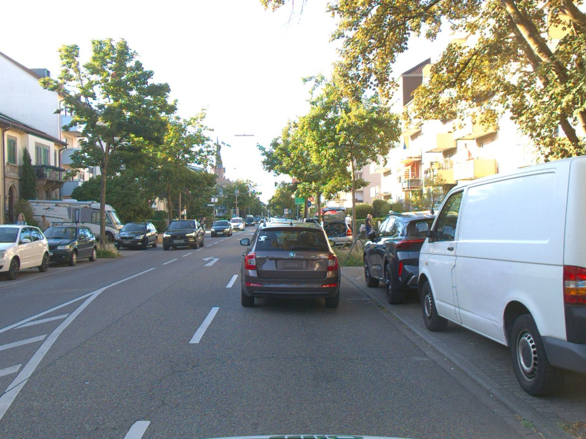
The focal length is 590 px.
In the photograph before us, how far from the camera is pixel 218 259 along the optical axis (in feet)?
73.3

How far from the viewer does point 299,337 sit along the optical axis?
7.73m

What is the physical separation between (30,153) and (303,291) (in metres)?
40.0

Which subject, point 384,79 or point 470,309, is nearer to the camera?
point 470,309

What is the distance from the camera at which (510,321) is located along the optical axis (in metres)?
5.60

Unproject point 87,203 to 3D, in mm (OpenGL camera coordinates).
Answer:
(-14761, 1086, -42256)

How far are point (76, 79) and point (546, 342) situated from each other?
2359 centimetres

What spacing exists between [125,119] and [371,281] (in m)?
14.9

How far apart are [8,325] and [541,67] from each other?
401 inches

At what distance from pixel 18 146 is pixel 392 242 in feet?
130

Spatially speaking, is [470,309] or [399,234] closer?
[470,309]

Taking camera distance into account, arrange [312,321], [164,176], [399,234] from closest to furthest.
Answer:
[312,321] → [399,234] → [164,176]

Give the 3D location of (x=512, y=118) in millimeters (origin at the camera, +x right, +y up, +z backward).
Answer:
(4750, 2081, -12863)

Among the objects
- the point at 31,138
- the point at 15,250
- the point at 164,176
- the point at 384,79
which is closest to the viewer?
the point at 384,79

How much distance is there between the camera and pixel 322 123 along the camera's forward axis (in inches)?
862

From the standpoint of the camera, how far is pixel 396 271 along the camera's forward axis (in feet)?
33.4

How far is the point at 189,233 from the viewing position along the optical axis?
3213 centimetres

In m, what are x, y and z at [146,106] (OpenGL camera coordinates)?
(-6.16, 4.53, -24.75)

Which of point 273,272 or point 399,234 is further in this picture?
point 399,234

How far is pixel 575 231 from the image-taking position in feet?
14.9

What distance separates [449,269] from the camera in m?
7.24

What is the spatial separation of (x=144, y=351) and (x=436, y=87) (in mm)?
12110

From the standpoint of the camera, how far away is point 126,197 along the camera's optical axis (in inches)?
1866
